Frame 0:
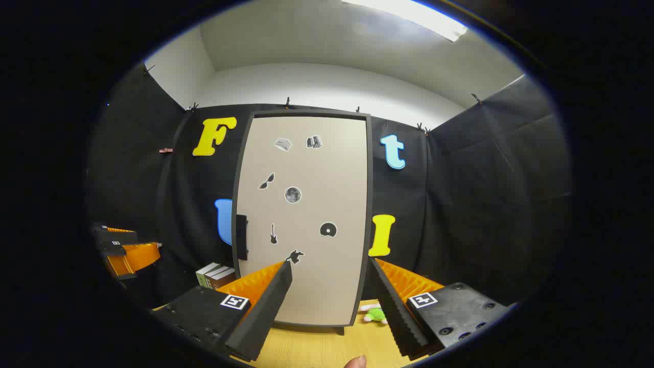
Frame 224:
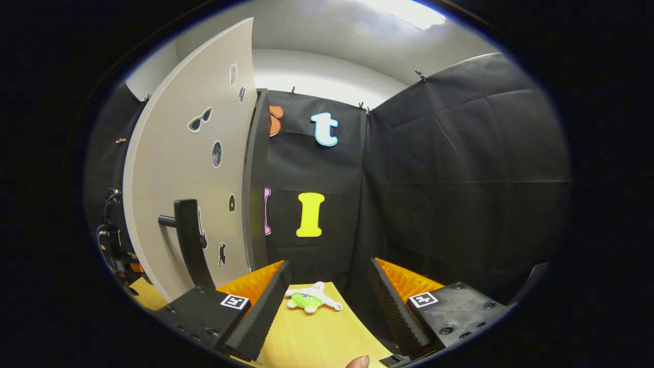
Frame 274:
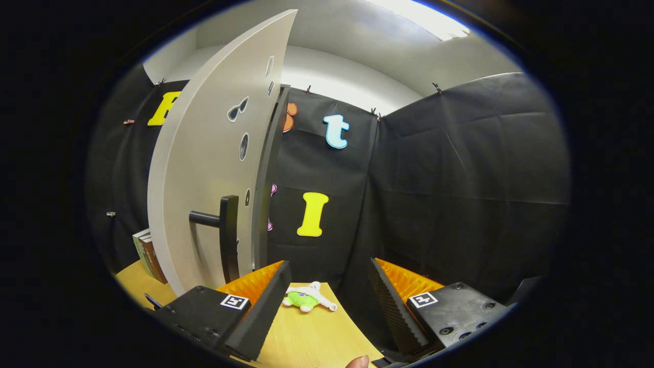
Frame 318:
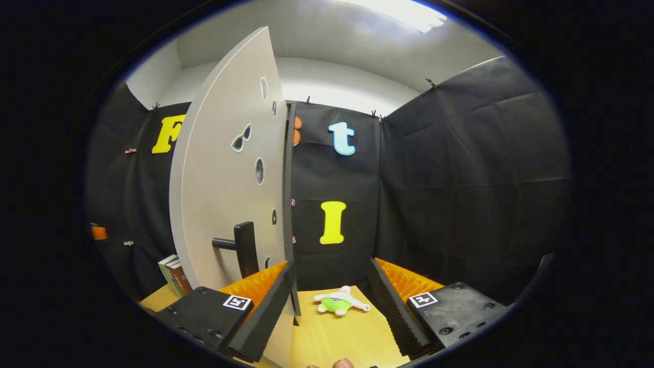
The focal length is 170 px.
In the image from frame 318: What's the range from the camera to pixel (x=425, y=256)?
about 712 millimeters
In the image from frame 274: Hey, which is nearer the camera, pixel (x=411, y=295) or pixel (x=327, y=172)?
pixel (x=411, y=295)
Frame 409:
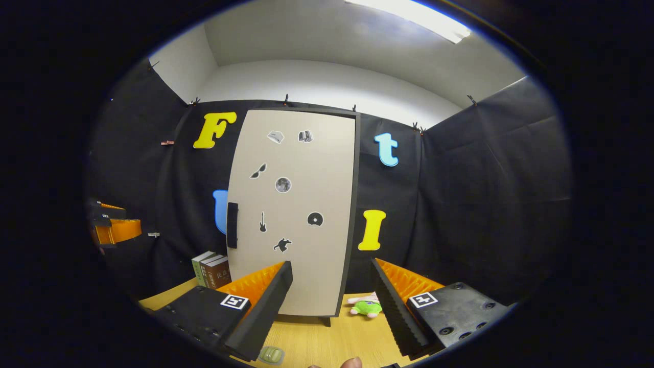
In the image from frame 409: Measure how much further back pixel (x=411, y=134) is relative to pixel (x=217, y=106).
about 315 millimeters
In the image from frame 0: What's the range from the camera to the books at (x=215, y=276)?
about 438 millimeters
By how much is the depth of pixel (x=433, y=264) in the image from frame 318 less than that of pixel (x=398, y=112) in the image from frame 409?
989 millimeters
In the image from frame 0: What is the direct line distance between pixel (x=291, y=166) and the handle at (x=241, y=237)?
about 276 millimeters
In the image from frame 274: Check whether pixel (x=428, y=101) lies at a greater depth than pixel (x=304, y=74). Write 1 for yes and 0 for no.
0
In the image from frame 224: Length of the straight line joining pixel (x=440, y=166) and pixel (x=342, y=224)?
about 764 millimeters
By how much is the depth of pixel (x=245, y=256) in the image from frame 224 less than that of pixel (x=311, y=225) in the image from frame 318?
637 millimeters
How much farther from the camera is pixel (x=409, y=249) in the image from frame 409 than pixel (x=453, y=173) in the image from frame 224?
414 millimeters
